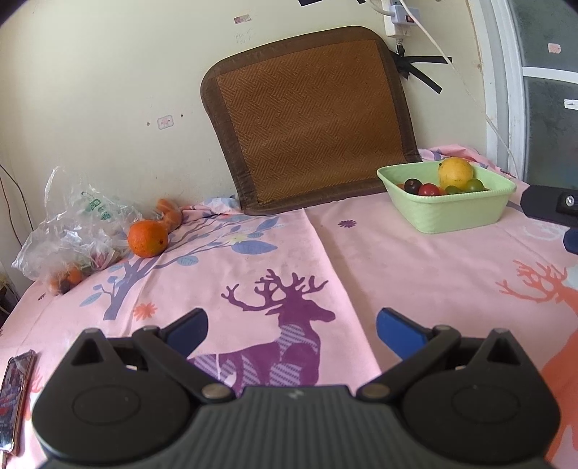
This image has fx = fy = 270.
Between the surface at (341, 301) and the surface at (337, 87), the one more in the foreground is the surface at (341, 301).
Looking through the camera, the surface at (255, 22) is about 38 cm away.
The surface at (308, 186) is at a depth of 53 cm.
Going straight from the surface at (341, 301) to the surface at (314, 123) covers 38 cm.
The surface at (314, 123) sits 48 cm from the camera.
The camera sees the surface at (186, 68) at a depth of 41 cm.
